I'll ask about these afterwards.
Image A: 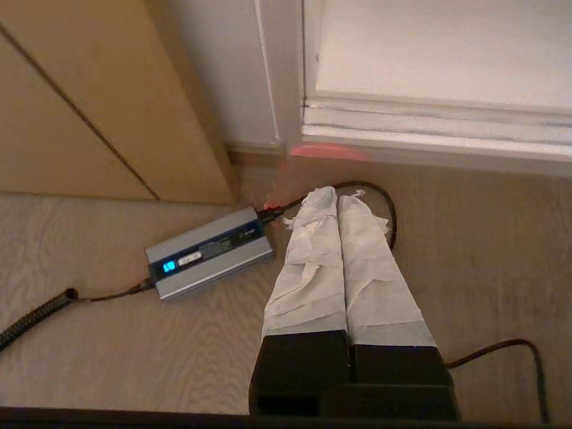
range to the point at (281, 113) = 26.4 inches
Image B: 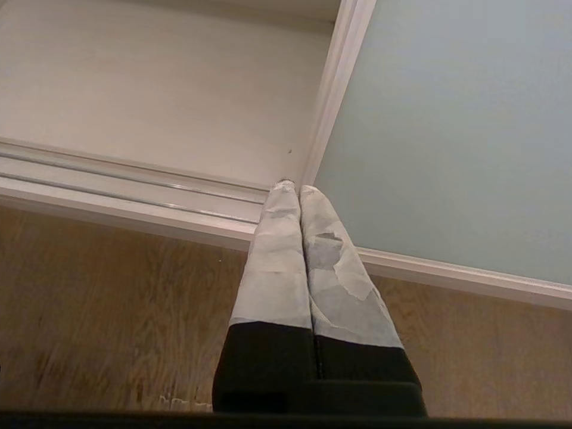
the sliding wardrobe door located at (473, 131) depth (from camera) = 15.1 inches
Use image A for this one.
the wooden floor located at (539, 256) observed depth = 27.8 inches
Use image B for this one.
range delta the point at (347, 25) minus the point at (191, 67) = -19.8 inches
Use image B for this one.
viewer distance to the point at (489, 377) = 26.9 inches
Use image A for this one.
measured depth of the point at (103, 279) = 28.6 inches
